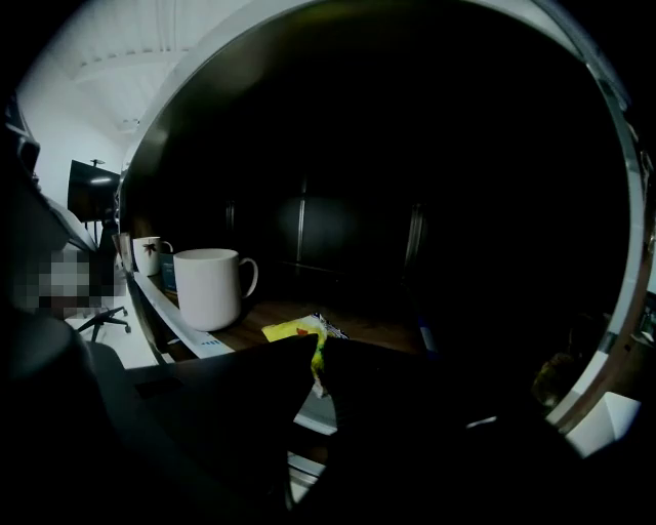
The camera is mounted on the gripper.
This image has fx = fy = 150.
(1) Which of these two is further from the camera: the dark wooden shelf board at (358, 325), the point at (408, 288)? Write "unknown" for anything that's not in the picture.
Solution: the point at (408, 288)
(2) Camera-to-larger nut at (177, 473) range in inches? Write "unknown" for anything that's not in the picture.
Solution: unknown
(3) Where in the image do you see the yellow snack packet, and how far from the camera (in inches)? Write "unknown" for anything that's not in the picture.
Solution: (292, 329), 5.2 inches
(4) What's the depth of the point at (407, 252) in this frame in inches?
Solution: approximately 16.6 inches
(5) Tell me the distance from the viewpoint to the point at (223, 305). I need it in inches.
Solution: approximately 6.4 inches
